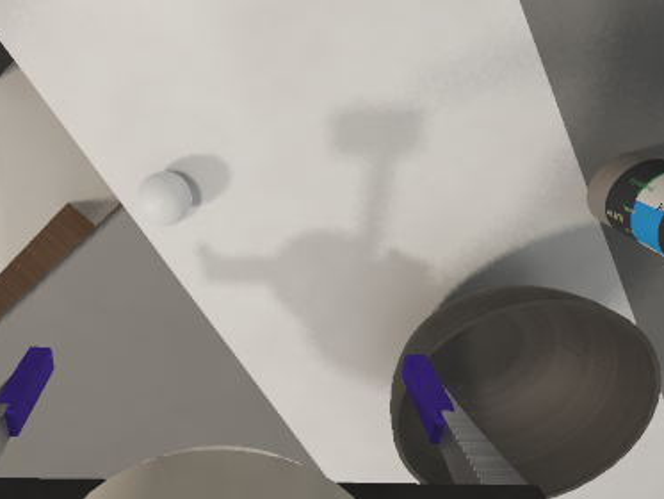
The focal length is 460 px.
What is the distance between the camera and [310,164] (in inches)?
10.44

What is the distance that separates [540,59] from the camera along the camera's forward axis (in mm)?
263

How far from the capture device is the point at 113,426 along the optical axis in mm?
329

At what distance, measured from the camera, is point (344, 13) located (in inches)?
9.04

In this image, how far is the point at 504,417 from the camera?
1.184 feet

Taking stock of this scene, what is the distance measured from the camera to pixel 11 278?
2.168ft

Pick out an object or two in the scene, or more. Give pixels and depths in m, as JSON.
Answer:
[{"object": "bowl", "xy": [533, 384], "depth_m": 0.359}, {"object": "ball", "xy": [162, 198], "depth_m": 0.227}]
